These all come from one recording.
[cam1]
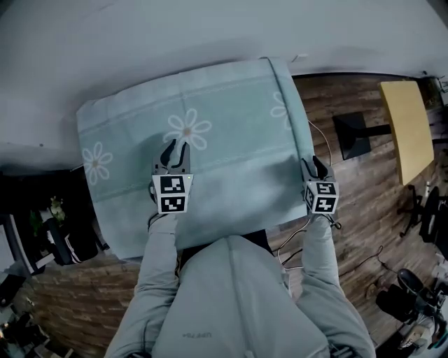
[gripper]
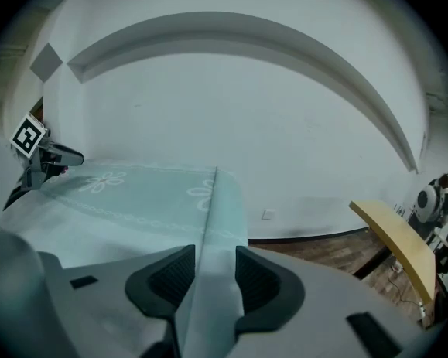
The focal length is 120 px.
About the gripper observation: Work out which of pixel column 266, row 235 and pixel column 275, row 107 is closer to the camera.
Pretty sure it's pixel column 275, row 107.

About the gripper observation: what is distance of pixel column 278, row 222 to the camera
The camera is 88.3 centimeters from pixel column 278, row 222.

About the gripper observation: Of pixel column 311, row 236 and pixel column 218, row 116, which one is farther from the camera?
Pixel column 311, row 236 lies farther out.

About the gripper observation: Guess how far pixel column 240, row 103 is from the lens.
Close to 55.3 centimeters.

